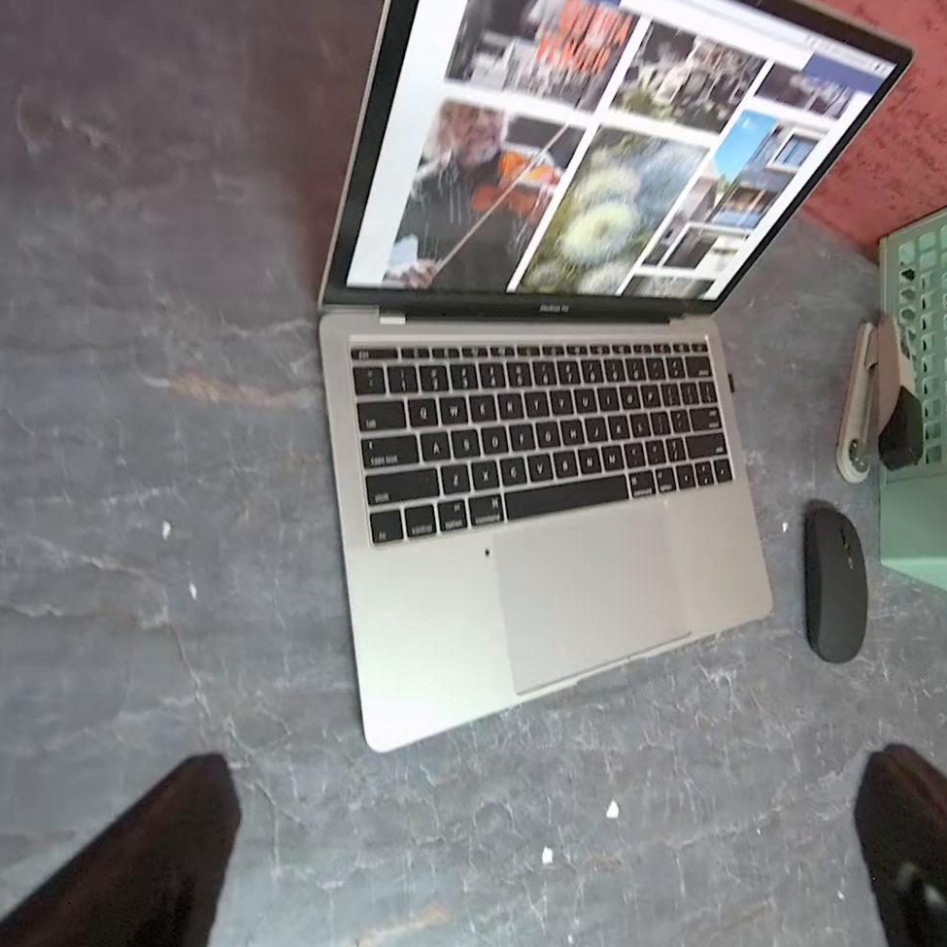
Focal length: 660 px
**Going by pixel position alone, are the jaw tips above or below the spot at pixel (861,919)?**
above

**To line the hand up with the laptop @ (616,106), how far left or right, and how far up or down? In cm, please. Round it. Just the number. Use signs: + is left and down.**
[-3, -7]

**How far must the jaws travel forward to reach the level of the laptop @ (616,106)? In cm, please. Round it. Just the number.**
29

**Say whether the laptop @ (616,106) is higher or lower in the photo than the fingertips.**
higher

